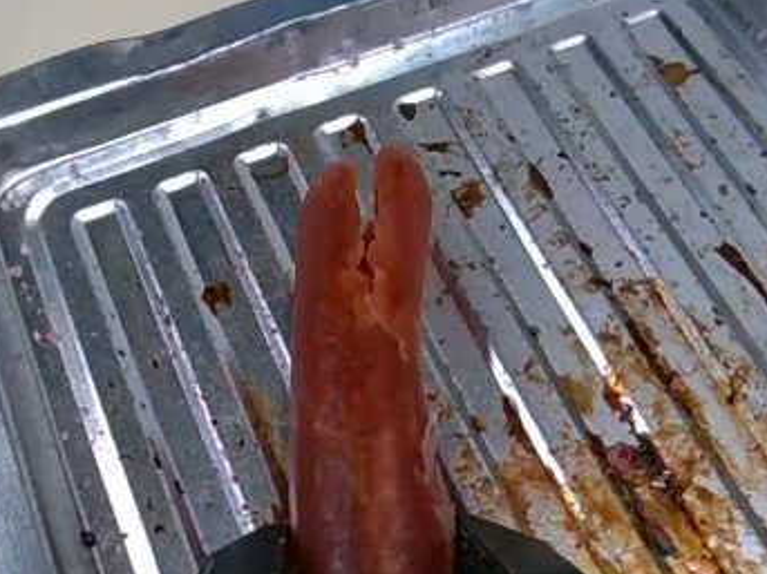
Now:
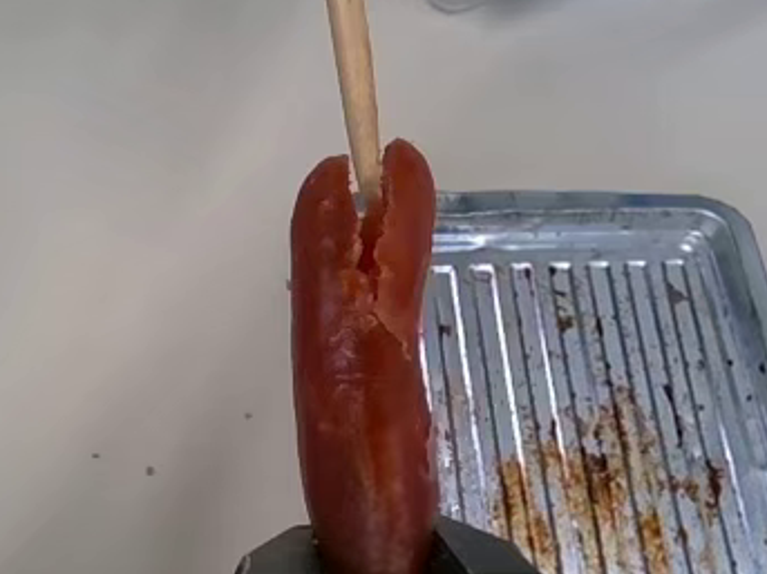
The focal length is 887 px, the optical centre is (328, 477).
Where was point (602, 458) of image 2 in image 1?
[646, 447]
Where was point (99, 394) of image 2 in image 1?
out of view
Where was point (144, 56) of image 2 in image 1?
out of view
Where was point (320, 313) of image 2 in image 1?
on the gripper
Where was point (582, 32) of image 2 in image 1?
out of view
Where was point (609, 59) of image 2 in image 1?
out of view
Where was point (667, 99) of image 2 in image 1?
out of view
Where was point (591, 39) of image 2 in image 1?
out of view
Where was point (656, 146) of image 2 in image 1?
out of view
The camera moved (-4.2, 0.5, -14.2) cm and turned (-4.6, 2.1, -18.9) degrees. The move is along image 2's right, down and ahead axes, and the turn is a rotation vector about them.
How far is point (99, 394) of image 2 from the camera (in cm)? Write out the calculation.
Same point in image 1: out of view, so can't triangulate
Depth ≈ 24.7 cm
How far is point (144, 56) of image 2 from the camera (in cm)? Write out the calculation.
Same point in image 1: out of view, so can't triangulate
Depth ≈ 28.1 cm
